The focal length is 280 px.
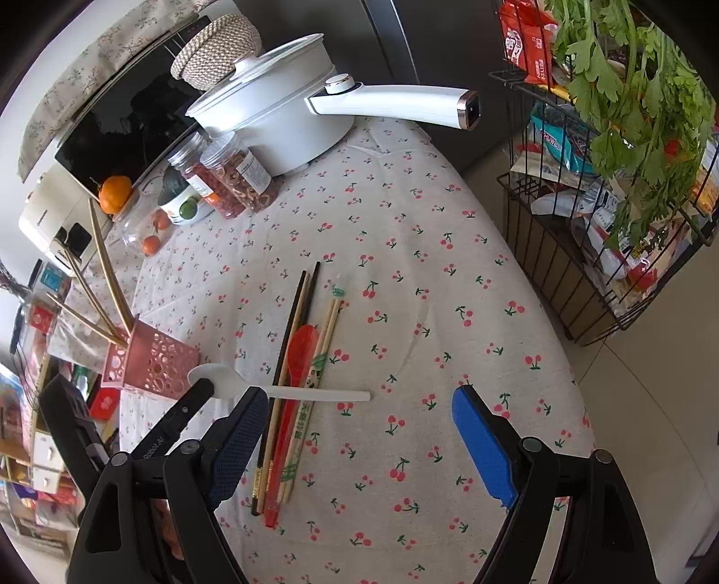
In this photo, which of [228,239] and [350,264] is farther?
[228,239]

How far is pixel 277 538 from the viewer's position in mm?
177

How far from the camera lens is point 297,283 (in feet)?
0.939

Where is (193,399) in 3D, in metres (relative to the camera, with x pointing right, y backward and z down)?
(-0.141, -0.193, 0.070)

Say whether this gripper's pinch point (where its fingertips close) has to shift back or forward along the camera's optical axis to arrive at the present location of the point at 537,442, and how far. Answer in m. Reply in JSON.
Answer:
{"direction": "back", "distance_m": 0.060}

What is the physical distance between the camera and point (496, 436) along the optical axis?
7.6 centimetres

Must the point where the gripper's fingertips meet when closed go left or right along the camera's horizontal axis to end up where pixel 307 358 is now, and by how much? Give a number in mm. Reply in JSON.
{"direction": "left", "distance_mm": 48}

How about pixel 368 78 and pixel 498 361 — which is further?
pixel 368 78

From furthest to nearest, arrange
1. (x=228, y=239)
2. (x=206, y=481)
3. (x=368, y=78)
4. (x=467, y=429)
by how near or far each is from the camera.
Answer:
(x=368, y=78)
(x=228, y=239)
(x=467, y=429)
(x=206, y=481)

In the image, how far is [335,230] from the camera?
29.7 cm

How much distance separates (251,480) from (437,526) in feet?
0.553

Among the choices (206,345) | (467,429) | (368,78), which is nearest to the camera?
(467,429)

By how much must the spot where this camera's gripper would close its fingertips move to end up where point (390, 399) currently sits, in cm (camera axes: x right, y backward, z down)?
(2.1, -7.5, 2.7)

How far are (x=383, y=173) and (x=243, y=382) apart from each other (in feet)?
0.936

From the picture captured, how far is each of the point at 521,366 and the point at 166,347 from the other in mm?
339

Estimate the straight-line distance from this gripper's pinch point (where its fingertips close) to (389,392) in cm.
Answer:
8.4

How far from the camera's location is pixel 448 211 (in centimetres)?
25.6

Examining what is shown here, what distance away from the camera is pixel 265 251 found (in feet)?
1.058

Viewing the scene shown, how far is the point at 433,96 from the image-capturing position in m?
0.188

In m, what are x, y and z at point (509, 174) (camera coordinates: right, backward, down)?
(0.231, -0.348, -0.223)

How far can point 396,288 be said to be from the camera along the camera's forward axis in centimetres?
24.3

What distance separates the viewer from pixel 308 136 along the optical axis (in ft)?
1.049

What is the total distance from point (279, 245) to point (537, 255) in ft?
1.300

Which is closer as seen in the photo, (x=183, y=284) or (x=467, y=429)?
(x=467, y=429)

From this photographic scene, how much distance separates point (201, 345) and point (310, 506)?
228 mm

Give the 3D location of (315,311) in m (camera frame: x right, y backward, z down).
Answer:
(-0.044, -0.262, -0.004)

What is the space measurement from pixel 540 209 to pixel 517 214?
0.260 ft
